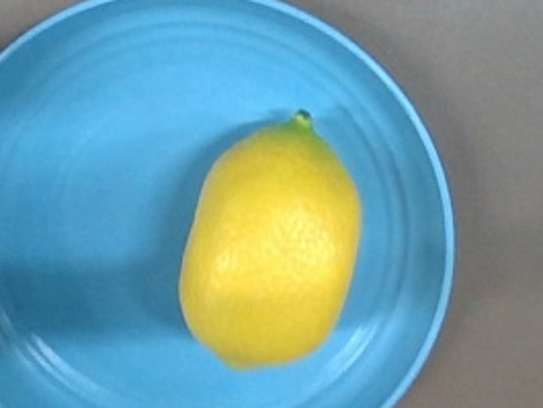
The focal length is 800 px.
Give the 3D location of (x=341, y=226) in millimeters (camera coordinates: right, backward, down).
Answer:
(23, -265, 7)

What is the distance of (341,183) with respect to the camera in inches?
10.67

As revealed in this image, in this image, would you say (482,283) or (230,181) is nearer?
(230,181)

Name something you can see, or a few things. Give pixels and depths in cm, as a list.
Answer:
- blue plate [66, 216]: 31.5 cm
- lemon [273, 245]: 25.9 cm

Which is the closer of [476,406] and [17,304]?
[17,304]

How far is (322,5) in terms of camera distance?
30.0 cm

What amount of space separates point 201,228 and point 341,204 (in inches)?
1.88

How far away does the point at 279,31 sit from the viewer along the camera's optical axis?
28.7 centimetres

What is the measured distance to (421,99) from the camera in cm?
30.9

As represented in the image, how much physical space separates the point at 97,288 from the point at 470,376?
0.523 feet

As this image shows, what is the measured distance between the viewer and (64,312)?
12.70 inches

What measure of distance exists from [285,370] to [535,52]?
160mm

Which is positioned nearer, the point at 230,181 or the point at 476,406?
the point at 230,181

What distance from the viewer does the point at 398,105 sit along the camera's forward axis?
28.5 centimetres

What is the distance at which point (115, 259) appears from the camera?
319 millimetres

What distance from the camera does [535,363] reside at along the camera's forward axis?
33.5 centimetres

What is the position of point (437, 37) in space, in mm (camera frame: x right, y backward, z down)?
(64, -303, -64)

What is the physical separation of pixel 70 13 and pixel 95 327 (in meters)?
0.127
